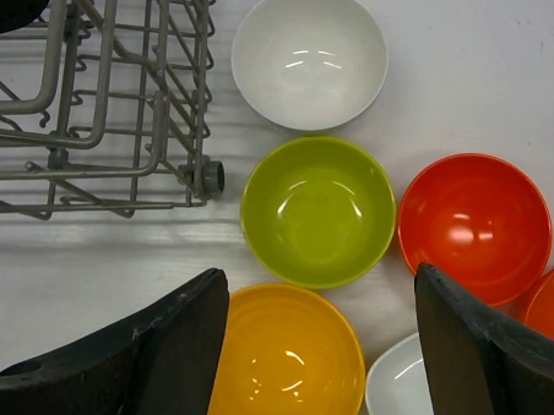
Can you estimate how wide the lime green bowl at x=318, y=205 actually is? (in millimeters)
113
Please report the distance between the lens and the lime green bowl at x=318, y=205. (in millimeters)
395
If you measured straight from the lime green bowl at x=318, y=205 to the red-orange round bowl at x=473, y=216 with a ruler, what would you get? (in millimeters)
124
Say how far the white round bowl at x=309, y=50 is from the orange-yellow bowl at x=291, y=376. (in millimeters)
261
